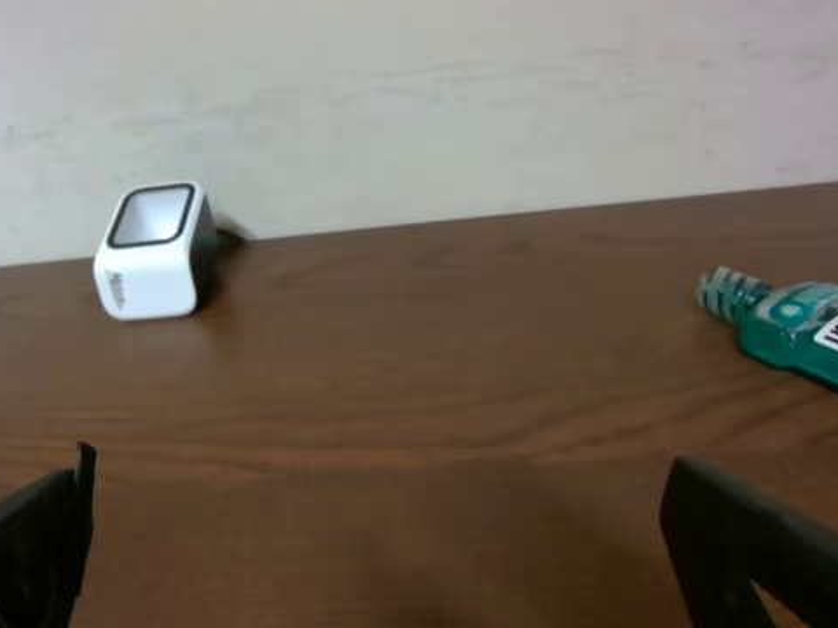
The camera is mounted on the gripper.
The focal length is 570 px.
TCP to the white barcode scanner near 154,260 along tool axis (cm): 38
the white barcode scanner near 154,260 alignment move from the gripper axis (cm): 18 left, 9 down
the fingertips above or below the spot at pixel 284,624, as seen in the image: above
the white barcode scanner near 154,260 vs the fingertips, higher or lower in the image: higher
